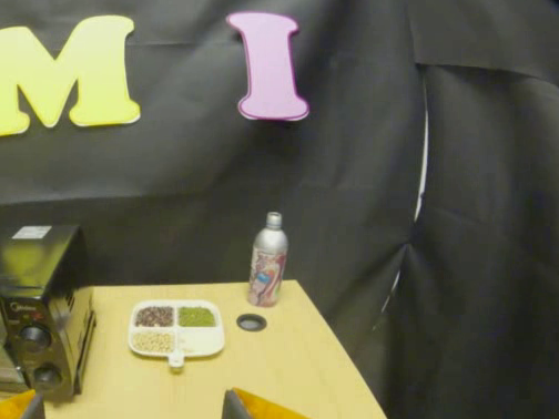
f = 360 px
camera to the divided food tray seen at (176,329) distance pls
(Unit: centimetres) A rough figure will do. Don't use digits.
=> Fifty-four centimetres
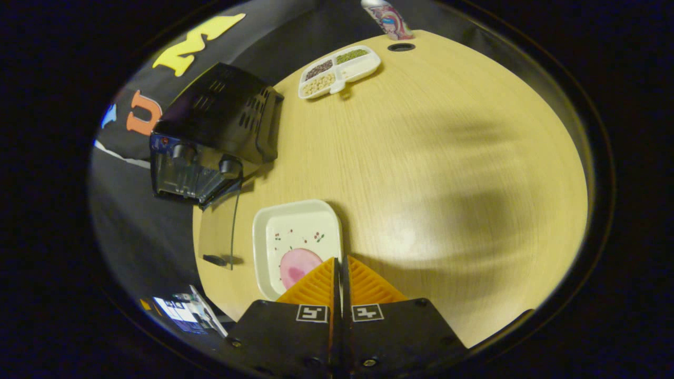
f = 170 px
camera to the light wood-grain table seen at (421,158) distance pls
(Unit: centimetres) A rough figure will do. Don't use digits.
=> Fourteen centimetres
